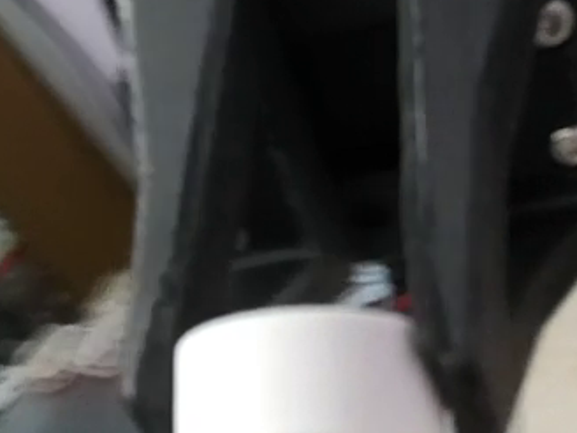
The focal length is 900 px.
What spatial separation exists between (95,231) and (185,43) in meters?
1.398

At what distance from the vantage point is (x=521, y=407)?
0.412 metres

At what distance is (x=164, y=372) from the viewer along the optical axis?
0.321ft

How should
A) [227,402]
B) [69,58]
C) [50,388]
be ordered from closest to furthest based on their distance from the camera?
1. [227,402]
2. [69,58]
3. [50,388]

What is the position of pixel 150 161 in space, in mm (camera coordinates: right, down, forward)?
(-18, -7, 116)

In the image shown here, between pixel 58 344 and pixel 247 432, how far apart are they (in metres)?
0.784

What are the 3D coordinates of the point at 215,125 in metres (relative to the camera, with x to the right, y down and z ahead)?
(-0.010, -0.012, 0.117)

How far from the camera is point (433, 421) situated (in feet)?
0.282

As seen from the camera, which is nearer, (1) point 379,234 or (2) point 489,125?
(2) point 489,125

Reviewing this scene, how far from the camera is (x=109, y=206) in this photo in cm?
147.7

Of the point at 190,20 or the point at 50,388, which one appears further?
the point at 50,388

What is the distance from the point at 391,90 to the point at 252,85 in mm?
30

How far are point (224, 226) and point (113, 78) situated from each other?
68.0 centimetres

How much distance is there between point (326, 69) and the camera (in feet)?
0.497

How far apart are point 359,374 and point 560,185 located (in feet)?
0.234

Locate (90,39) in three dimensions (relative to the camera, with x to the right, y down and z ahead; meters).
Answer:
(-0.171, -0.151, 0.755)

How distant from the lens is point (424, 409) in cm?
8.5

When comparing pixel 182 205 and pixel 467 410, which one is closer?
pixel 467 410

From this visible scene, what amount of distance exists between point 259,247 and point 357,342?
7.4 cm

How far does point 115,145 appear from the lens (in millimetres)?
780

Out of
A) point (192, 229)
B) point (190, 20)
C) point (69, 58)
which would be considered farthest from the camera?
point (69, 58)

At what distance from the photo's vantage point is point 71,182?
1.503 m

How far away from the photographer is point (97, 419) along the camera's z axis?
0.707 meters
